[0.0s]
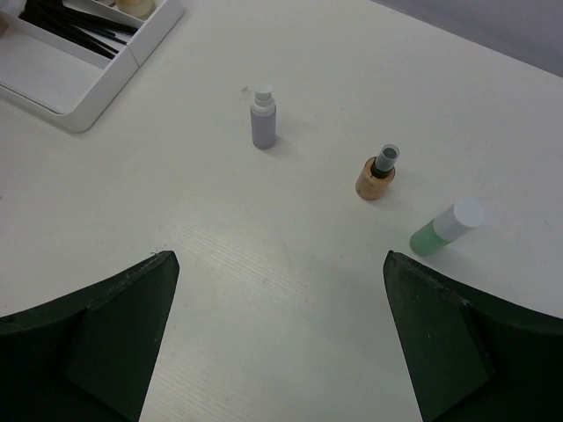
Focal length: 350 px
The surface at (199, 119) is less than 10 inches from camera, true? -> no
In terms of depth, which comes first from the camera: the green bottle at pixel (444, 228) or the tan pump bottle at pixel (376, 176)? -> the green bottle
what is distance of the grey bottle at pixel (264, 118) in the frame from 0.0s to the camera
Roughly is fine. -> approximately 16 inches
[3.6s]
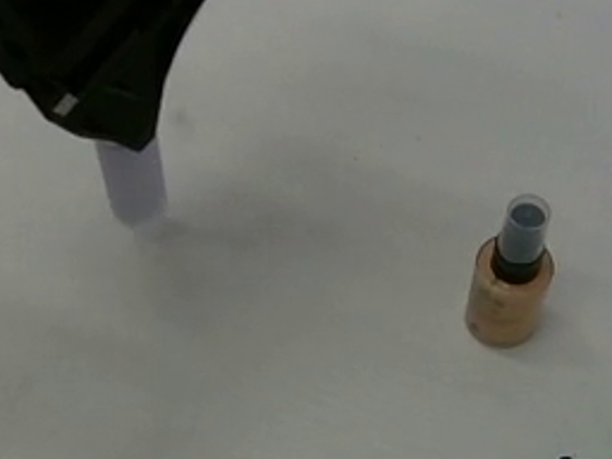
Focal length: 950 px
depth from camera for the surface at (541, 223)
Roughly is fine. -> approximately 16 inches
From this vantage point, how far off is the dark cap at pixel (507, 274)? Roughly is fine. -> approximately 17 inches
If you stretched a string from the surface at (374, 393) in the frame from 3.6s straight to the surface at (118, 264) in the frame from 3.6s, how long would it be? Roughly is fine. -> approximately 6 inches
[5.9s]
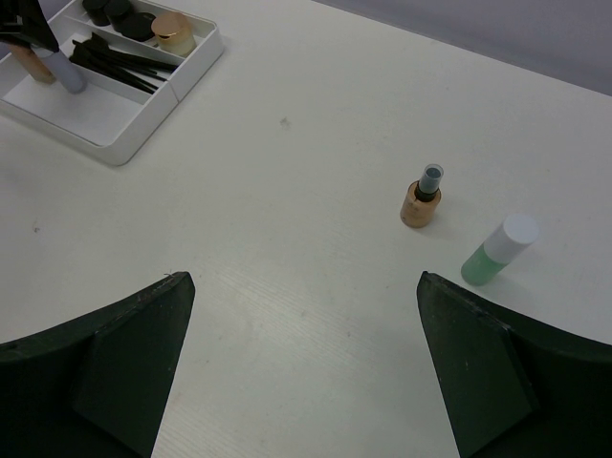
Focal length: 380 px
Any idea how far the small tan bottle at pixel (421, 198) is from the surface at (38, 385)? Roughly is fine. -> approximately 15 inches
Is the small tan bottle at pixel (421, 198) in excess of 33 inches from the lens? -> no
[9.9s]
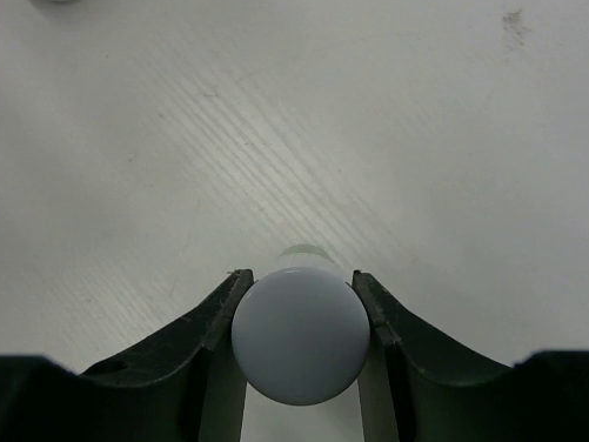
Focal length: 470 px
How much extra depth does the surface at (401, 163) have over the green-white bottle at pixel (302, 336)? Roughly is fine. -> approximately 5 inches
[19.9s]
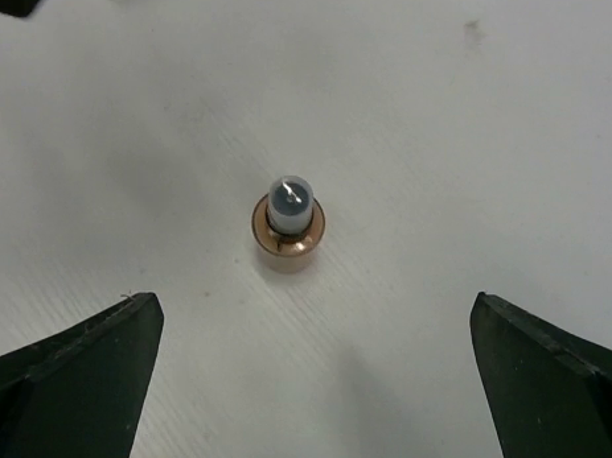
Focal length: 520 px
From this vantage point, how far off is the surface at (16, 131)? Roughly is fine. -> approximately 12 inches
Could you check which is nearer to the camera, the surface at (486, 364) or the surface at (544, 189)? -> the surface at (486, 364)
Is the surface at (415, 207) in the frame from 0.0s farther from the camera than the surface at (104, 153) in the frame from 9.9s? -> yes
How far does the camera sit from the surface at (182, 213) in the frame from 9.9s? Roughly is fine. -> approximately 9 inches
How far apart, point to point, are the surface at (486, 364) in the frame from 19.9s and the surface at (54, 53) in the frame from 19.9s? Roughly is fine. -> approximately 12 inches
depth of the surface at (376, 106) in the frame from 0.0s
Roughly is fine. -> approximately 19 inches
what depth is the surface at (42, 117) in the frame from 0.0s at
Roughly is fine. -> approximately 19 inches
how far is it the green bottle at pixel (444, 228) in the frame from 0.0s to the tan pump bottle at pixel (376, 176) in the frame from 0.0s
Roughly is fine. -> approximately 4 inches
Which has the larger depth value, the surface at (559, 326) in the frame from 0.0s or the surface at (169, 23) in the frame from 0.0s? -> the surface at (169, 23) in the frame from 0.0s
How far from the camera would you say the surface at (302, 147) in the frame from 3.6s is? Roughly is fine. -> approximately 22 inches
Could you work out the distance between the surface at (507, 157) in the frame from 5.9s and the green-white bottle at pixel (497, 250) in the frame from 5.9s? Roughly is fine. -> approximately 8 inches
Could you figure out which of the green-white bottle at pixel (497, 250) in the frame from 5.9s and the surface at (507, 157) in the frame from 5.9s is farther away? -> the surface at (507, 157) in the frame from 5.9s
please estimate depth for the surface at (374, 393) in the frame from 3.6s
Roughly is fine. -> approximately 18 inches
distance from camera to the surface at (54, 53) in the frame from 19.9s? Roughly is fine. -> approximately 13 inches
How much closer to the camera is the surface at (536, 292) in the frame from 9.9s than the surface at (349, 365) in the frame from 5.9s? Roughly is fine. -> 6 inches
